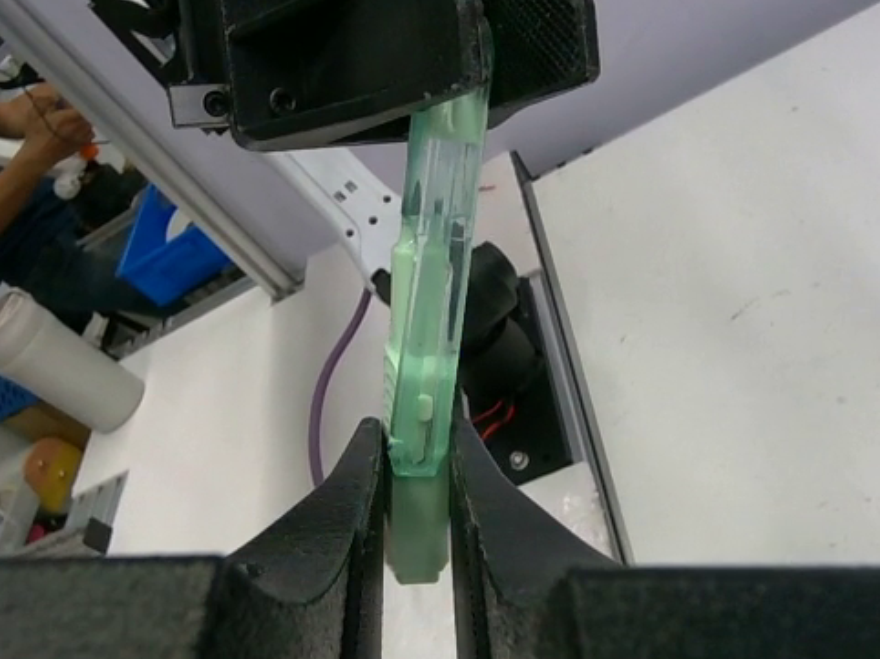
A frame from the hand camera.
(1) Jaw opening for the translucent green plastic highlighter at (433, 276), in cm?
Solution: 1.1 cm.
